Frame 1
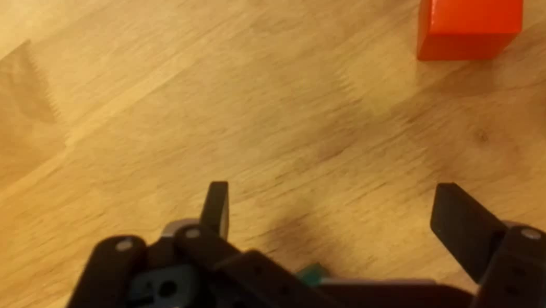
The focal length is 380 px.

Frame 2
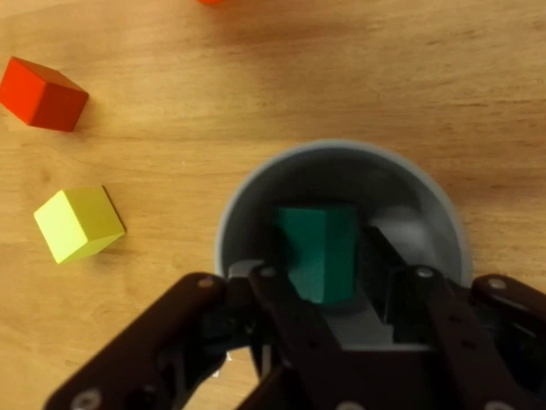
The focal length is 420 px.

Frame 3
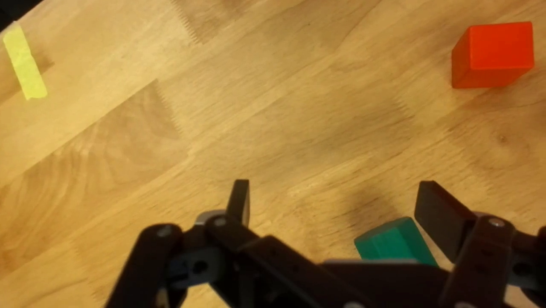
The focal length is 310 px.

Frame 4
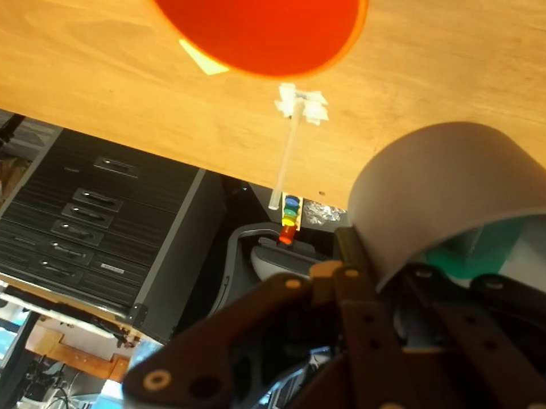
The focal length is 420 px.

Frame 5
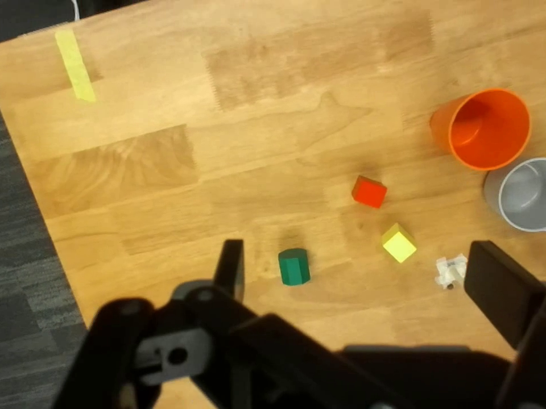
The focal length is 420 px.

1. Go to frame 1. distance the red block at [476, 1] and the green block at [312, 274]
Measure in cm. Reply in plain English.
roughly 13.5cm
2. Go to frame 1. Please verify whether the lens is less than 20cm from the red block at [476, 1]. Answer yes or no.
yes
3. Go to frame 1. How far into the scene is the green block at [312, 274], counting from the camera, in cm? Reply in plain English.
About 18.5cm from the camera.
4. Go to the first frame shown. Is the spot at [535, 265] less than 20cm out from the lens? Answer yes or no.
yes
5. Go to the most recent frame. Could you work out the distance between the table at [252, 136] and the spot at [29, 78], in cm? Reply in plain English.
28.8cm
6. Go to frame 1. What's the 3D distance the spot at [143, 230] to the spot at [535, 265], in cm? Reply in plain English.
That's roughly 17.9cm.
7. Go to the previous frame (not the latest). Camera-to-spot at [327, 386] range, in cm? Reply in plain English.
About 8.4cm from the camera.
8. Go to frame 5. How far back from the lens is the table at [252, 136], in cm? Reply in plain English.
I'd estimate 52.9cm.
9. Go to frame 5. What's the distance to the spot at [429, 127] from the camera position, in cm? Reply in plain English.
The spot at [429, 127] sits about 51.5cm away.
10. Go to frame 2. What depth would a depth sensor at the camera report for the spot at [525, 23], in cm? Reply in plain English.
Roughly 17.9cm.
